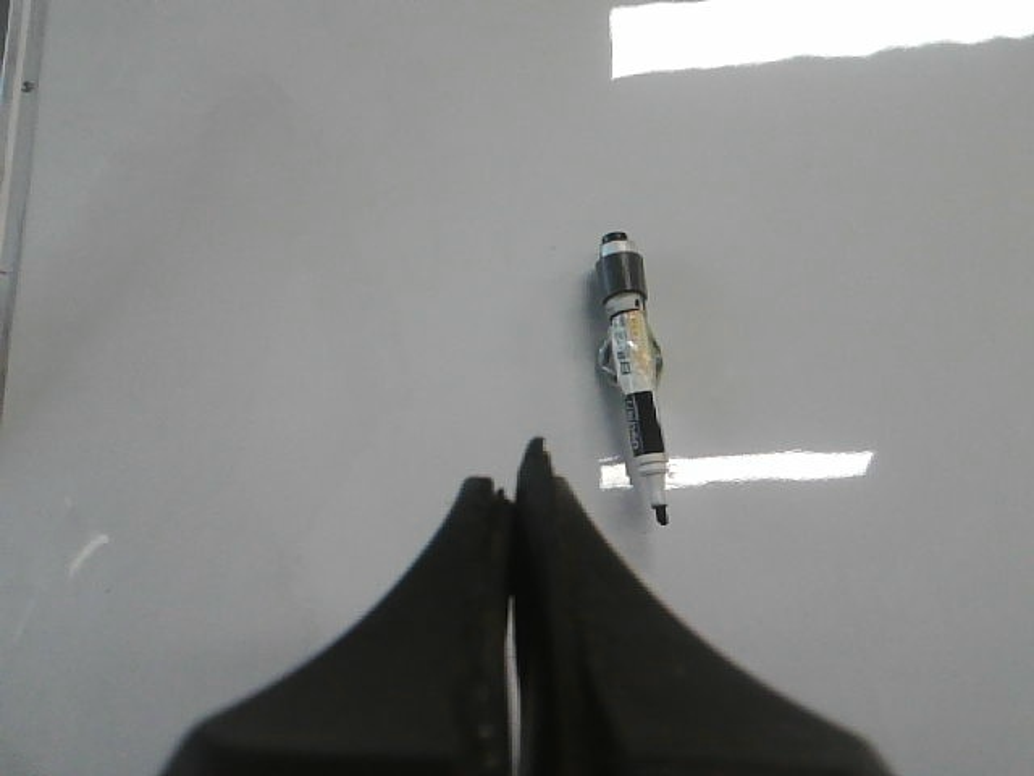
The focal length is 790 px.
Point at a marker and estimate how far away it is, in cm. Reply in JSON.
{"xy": [630, 351], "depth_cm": 36.2}
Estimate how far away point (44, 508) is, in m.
0.379
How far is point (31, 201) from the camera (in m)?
0.418
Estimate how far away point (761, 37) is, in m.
0.422
